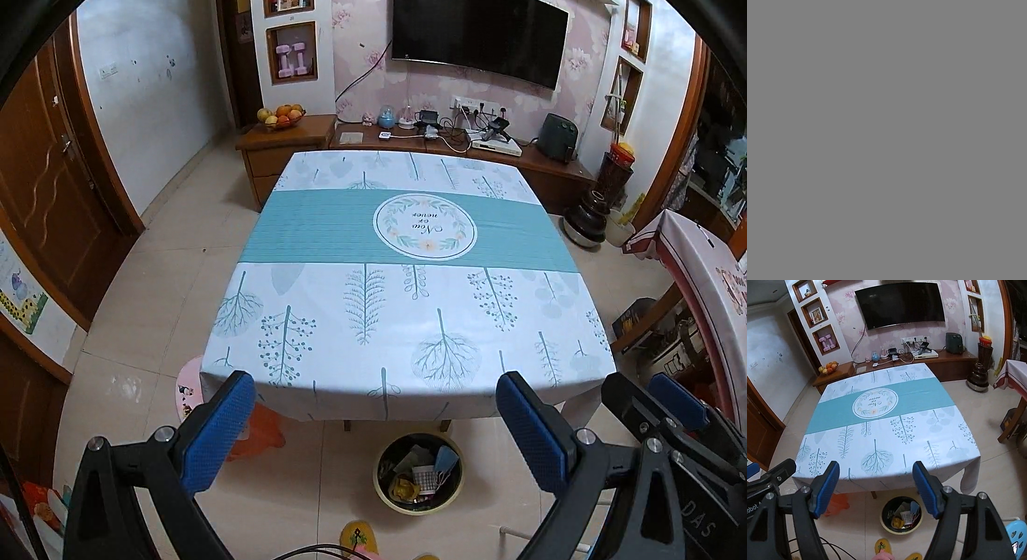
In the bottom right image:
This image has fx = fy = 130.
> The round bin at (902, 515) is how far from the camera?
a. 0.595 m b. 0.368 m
a
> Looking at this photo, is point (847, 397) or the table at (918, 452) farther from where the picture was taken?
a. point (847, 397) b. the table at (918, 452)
a
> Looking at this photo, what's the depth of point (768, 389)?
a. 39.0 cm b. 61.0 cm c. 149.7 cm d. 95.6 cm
c
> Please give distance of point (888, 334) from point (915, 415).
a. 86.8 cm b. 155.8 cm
b
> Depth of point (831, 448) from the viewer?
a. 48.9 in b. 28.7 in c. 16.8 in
c
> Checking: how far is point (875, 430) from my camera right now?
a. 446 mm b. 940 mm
a
